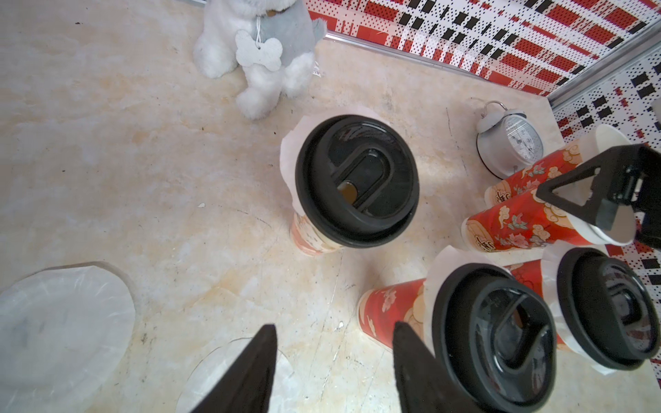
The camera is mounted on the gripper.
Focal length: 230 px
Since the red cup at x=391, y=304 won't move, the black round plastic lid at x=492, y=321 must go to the left in the image to meet it.
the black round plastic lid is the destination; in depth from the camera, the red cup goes closer
